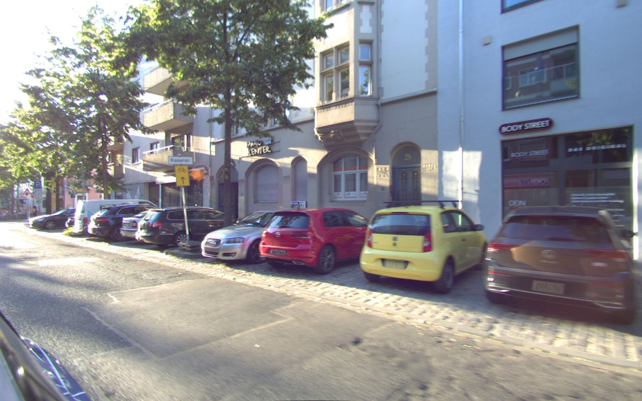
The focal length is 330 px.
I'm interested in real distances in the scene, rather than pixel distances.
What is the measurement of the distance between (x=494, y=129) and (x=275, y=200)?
10873 millimetres

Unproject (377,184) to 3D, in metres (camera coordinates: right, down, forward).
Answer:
(2.43, -0.59, 13.24)

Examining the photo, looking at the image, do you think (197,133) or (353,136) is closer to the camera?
(353,136)

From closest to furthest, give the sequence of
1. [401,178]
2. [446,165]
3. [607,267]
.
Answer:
1. [607,267]
2. [446,165]
3. [401,178]

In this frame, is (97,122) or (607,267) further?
(97,122)

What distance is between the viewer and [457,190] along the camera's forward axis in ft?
36.9

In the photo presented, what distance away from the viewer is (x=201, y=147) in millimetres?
21999

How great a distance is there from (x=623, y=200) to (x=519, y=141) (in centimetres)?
290

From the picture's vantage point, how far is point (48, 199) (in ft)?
91.4

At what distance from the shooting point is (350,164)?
49.4ft

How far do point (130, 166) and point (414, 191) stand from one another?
87.5 ft

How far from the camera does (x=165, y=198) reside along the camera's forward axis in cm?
2524

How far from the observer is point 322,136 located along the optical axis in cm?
1448

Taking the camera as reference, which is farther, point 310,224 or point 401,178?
point 401,178

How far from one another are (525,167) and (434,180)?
272 cm

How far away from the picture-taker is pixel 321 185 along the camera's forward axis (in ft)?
50.6

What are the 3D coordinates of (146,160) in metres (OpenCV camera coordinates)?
(-12.18, -2.73, 24.05)

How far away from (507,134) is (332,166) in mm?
7184

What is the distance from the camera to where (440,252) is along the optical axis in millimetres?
5481

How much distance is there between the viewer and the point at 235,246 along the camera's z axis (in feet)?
27.4

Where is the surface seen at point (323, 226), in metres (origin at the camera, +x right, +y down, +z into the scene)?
(0.16, 0.58, 7.38)

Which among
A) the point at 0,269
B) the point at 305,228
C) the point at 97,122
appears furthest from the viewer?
the point at 97,122

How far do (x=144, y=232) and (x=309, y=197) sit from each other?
702 cm
